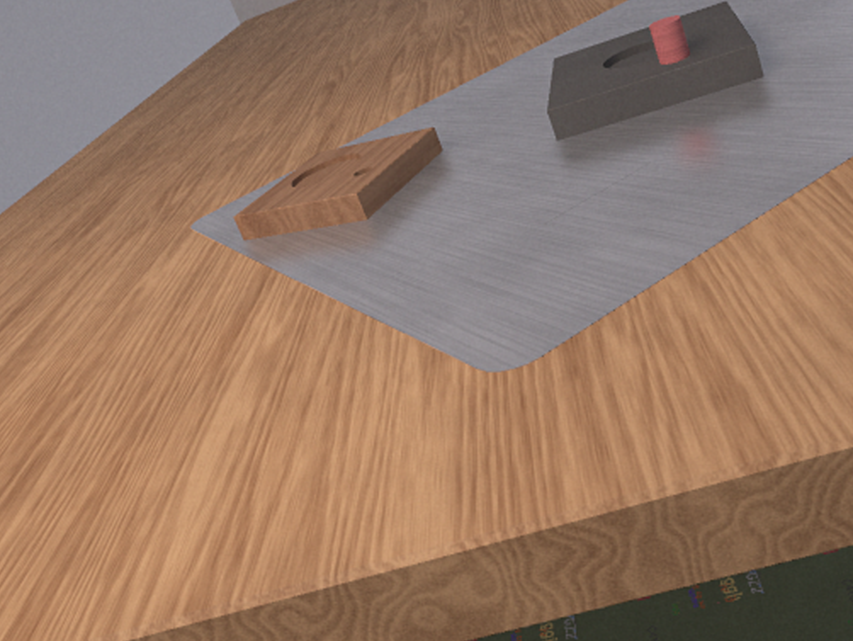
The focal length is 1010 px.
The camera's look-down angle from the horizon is 23°.
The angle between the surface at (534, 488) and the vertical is 90°.
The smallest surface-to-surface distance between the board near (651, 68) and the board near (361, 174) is 6.7 centimeters.
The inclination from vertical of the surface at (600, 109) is 0°.
